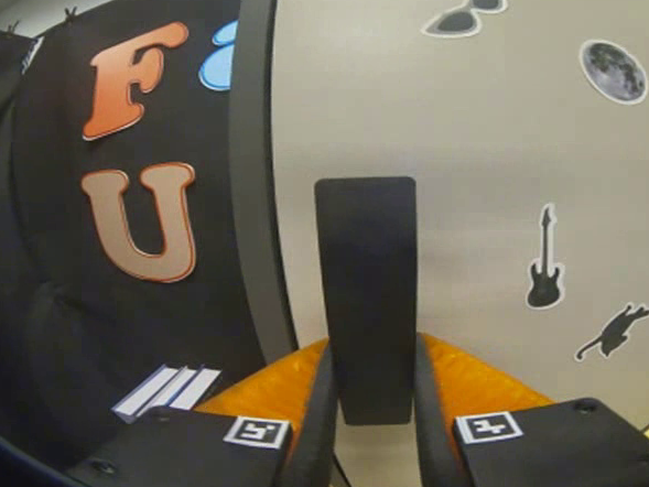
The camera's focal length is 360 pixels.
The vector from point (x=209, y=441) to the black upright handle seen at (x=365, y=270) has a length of 80 mm.
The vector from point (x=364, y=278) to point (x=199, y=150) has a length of 719 mm.
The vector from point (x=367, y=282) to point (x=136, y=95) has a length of 889 mm.
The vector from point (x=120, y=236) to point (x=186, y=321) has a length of 279 mm.
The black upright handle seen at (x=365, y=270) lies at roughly 123 mm from the camera.
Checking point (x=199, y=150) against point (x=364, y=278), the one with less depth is point (x=364, y=278).
